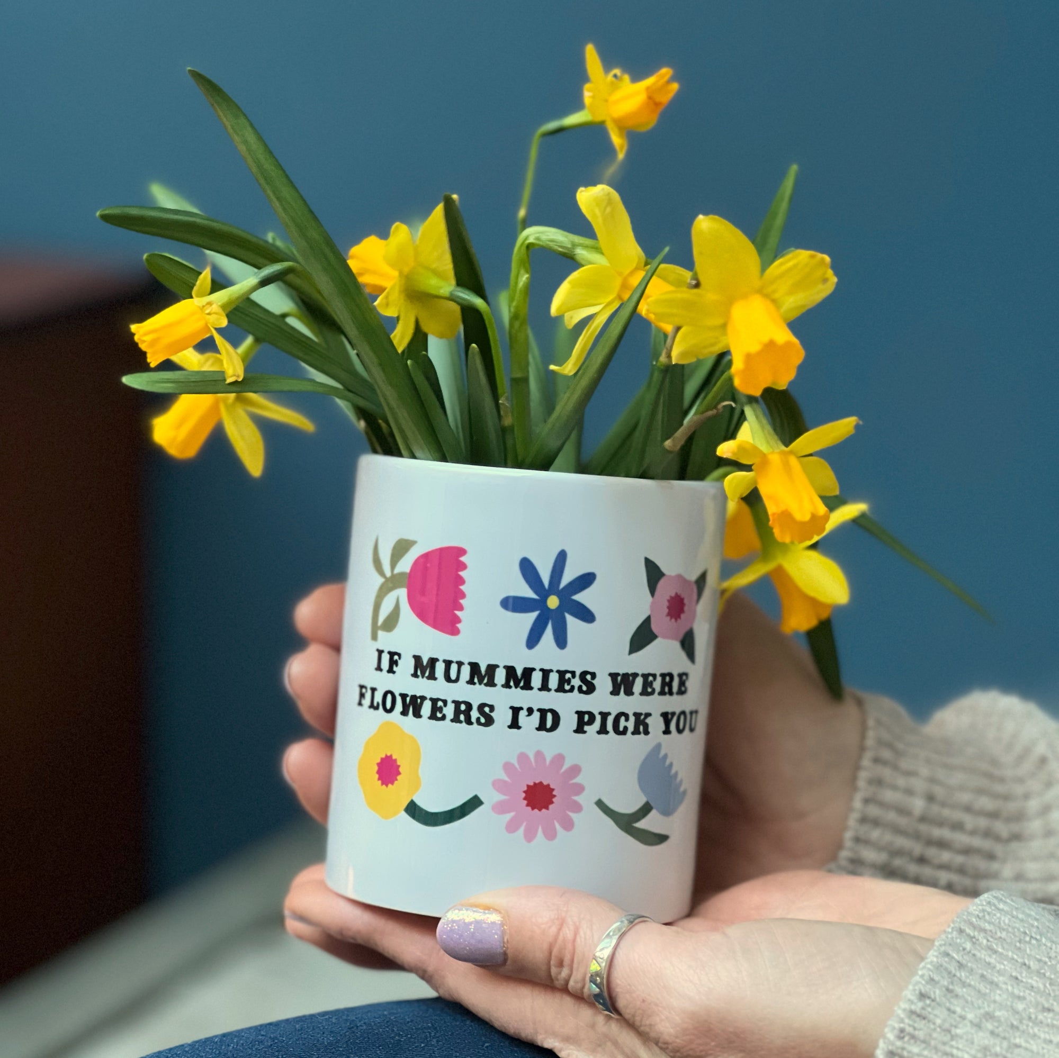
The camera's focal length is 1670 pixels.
[request] Let me know whether the white ceramic pot at <521, 685> exceeds 19 centimeters in width.
Options: No | Yes
[reply] No
[request] length the silver ring at <604, 961> please
[reply] 2.0 centimeters
[request] What's the 3D distance the green leaf at <331, 279> to the silver ring at <604, 961>?
Options: 10.1 centimeters | 36.9 centimeters | 15.5 centimeters | 23.9 centimeters
[reply] 15.5 centimeters
